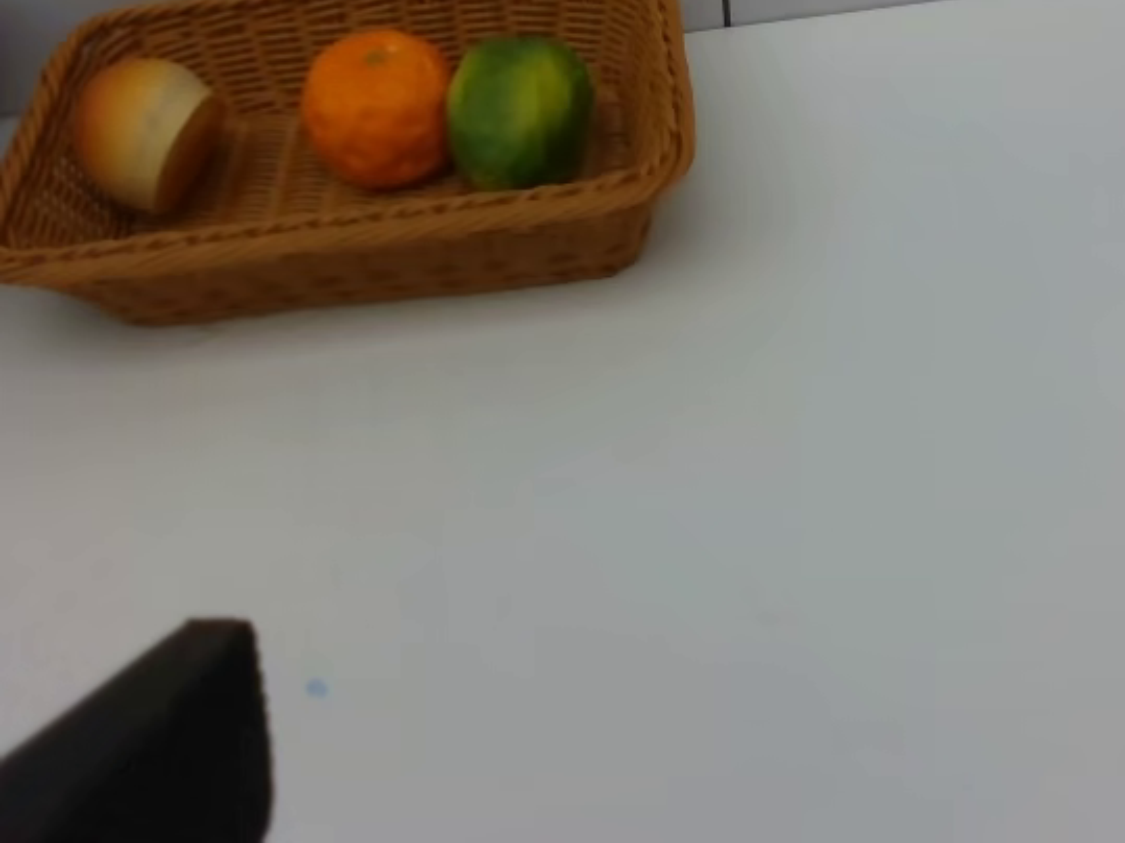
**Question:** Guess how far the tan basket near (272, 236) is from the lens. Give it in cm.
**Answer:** 50 cm

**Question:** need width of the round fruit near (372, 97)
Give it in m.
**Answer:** 0.07 m

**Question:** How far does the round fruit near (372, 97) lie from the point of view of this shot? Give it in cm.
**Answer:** 57 cm

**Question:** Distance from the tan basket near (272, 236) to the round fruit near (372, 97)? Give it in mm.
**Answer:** 98 mm

